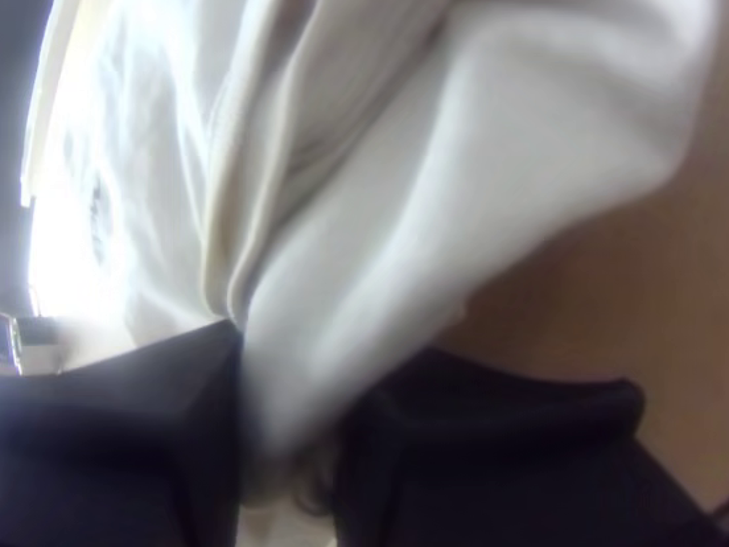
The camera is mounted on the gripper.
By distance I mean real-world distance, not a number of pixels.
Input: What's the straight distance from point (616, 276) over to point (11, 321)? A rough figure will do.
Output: 66 centimetres
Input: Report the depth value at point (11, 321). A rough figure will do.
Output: 48 centimetres
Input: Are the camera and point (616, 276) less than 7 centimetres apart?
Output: no
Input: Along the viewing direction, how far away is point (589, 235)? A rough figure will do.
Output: 10 centimetres
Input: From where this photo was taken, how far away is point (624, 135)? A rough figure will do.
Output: 8 centimetres
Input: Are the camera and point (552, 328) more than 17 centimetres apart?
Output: no
